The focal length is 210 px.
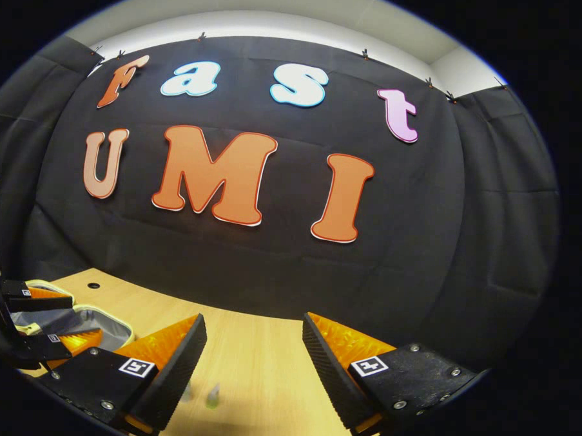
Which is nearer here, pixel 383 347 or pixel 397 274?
pixel 383 347

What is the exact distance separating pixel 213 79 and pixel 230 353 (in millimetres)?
985

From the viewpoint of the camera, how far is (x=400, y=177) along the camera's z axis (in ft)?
2.111

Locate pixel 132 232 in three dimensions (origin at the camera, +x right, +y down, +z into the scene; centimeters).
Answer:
(-53.8, 5.4, 56.1)

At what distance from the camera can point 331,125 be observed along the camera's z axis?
1.958ft

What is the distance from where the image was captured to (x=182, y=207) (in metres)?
0.570

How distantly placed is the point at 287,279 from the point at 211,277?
0.250 m

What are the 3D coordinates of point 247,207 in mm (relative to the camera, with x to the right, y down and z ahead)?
(-126, -37, 593)

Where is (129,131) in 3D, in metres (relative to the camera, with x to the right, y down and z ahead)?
(-0.554, -0.368, 0.514)

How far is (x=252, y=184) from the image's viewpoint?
58.5 cm

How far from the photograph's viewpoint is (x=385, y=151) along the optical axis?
0.626 meters

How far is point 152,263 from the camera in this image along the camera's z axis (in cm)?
58.6

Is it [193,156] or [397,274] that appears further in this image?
[397,274]

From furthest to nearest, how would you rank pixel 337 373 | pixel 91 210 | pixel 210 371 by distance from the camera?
1. pixel 91 210
2. pixel 210 371
3. pixel 337 373

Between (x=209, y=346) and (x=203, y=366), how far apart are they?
3.41 inches

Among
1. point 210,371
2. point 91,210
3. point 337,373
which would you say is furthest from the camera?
point 91,210

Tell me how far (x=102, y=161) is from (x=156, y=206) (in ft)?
1.140

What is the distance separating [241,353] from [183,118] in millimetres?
830

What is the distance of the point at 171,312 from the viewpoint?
0.529 m

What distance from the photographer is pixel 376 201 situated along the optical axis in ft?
2.108

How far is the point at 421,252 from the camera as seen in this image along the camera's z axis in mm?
688

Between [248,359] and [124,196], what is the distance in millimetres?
707
